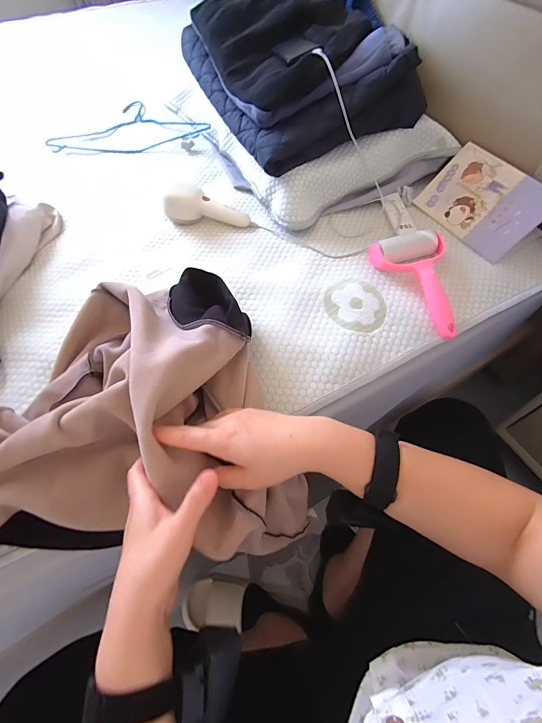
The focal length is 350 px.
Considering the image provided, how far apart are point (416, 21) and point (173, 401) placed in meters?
0.826

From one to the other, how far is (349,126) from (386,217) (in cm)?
17.0

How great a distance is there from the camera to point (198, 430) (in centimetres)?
34.6

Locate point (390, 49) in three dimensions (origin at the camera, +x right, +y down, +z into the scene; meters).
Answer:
(0.200, -0.525, 0.549)

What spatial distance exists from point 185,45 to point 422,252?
0.768 m

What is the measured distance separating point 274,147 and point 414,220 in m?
0.289

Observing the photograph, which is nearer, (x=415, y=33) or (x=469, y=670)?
(x=469, y=670)

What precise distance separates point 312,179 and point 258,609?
2.685 ft

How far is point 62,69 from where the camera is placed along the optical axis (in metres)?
1.064

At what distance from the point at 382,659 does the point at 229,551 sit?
16.8 cm

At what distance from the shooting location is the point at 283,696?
0.507m

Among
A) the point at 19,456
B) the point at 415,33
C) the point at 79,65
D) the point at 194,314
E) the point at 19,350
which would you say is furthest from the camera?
the point at 79,65

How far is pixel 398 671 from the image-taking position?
1.052ft

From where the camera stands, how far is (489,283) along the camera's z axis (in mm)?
562

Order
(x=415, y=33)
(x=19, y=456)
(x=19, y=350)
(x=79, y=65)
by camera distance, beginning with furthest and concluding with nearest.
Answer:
(x=79, y=65) > (x=415, y=33) > (x=19, y=350) > (x=19, y=456)

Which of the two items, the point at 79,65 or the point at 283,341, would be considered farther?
the point at 79,65

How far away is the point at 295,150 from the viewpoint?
0.584 m

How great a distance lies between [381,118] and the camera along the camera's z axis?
1.916ft

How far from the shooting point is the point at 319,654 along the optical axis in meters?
0.546

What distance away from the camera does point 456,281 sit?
0.568m

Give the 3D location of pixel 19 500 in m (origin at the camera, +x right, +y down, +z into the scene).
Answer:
(-0.257, 0.142, 0.382)

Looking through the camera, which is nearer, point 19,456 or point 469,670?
point 469,670

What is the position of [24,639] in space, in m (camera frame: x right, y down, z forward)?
(-0.617, 0.695, 0.953)
